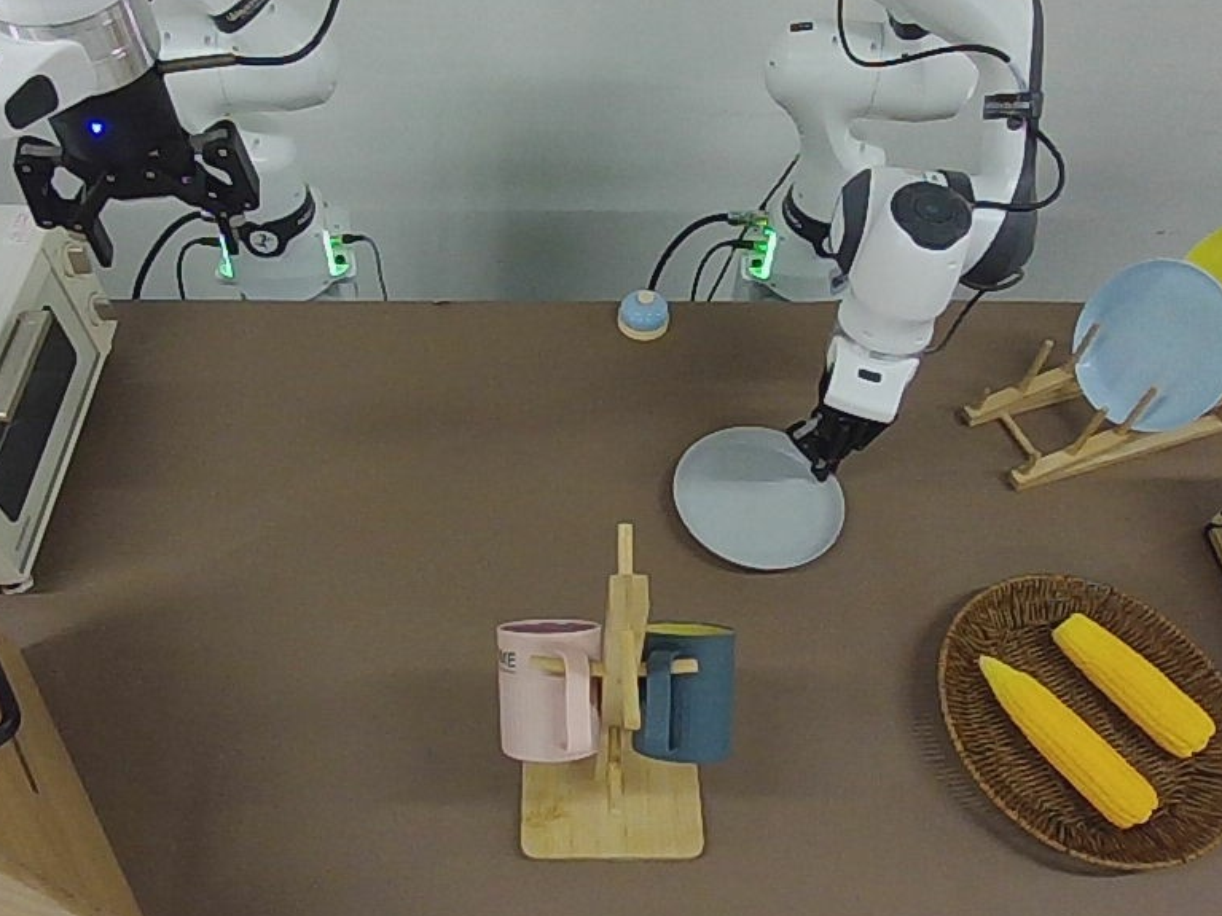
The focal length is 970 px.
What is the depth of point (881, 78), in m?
1.148
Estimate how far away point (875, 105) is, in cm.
117.2
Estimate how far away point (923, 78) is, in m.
1.137
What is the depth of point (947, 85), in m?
1.144
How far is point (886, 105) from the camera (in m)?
1.170
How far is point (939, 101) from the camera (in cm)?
115.6
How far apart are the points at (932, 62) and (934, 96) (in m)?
0.041
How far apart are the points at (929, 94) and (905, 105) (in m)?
0.028
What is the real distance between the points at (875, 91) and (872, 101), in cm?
1.3
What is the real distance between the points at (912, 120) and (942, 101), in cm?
4.1
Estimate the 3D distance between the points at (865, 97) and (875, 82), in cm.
3.0
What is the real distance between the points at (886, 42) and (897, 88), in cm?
5.3
